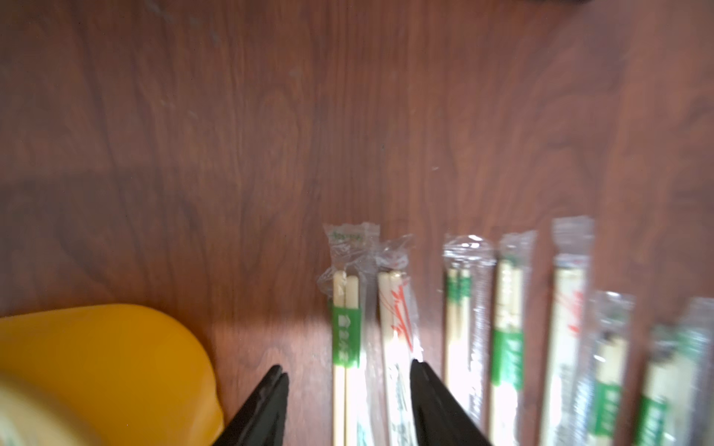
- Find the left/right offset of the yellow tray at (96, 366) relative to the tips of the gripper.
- My estimate is 0.089m left.
